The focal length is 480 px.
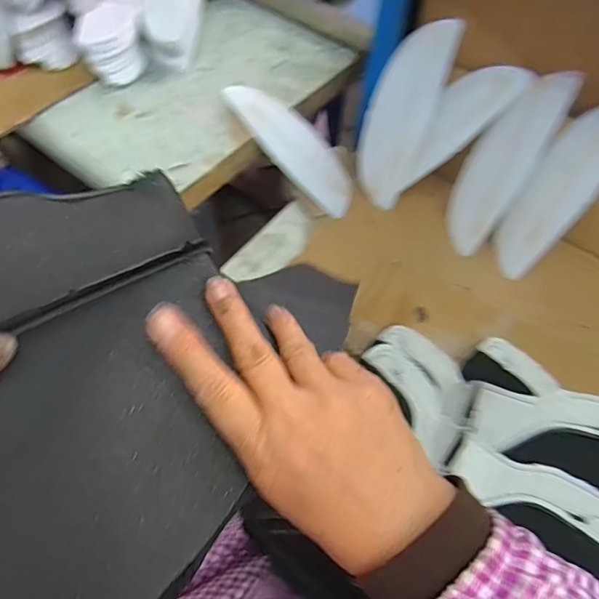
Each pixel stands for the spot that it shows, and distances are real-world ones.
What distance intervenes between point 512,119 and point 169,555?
56.0 centimetres

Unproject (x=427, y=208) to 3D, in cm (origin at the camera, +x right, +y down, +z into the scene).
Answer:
(16.3, -11.6, 61.2)

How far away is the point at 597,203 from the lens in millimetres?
771

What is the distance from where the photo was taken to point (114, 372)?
0.721ft

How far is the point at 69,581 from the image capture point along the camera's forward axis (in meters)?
0.180

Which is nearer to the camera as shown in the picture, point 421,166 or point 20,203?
point 20,203

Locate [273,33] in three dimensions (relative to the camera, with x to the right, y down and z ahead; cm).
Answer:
(-4.0, -41.0, 73.7)

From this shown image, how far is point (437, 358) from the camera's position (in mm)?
476

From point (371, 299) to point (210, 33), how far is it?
19.37 inches

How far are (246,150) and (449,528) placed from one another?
51.1 centimetres

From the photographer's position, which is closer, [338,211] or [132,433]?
[132,433]

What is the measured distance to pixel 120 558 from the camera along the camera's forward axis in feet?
0.598

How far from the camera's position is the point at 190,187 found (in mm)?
573

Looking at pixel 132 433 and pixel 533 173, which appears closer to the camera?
pixel 132 433

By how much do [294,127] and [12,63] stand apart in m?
0.388

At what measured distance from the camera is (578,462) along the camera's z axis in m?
0.367

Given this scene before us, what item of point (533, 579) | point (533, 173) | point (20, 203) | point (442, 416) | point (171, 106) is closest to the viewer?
point (533, 579)

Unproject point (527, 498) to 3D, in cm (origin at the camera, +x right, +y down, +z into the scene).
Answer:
(17.0, 14.8, 35.7)

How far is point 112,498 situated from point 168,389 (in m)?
0.050

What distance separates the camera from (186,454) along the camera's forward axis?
213 millimetres

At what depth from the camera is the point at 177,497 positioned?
199 mm

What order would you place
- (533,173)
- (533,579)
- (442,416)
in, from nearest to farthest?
1. (533,579)
2. (442,416)
3. (533,173)

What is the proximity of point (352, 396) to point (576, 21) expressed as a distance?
48.6cm
